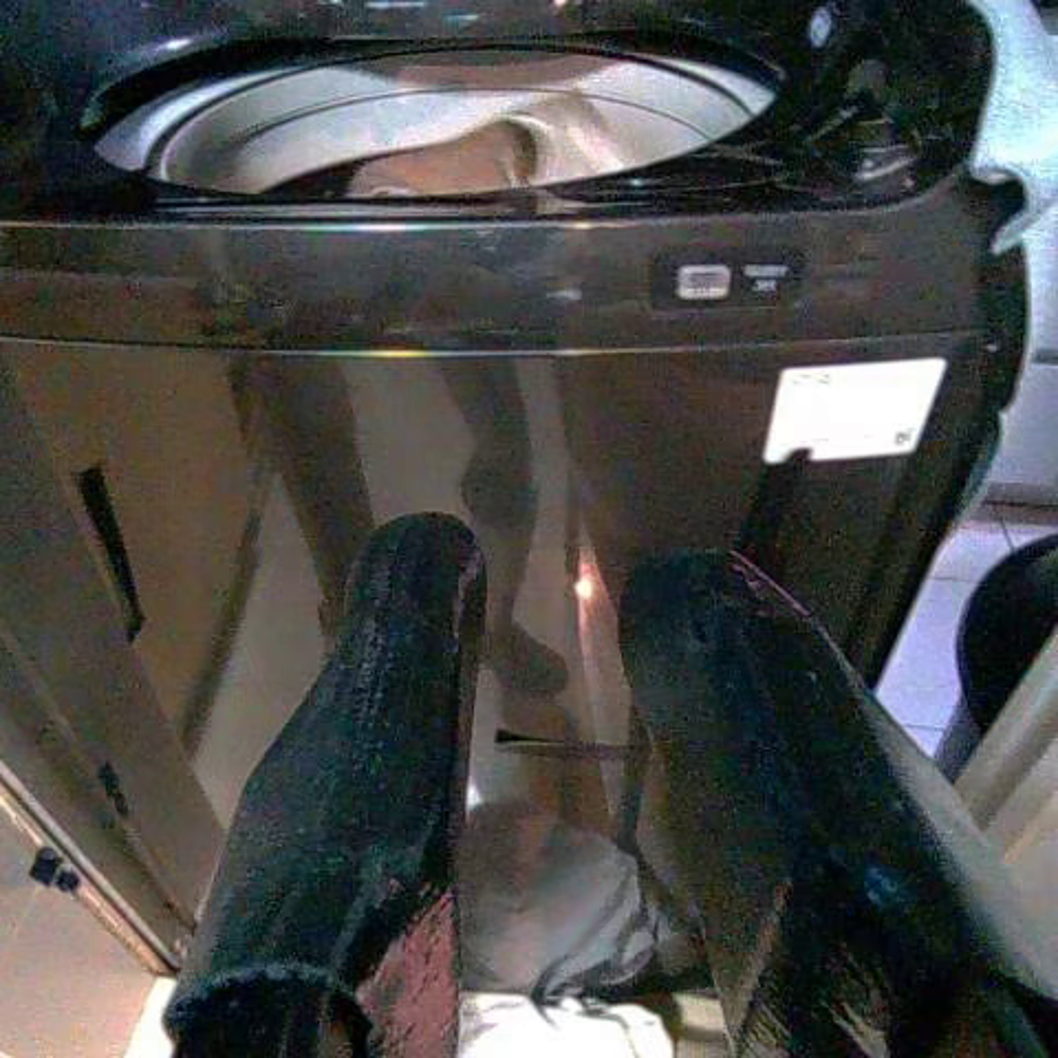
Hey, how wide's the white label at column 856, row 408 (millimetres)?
56 millimetres
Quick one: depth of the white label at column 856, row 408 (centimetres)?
31.5 centimetres
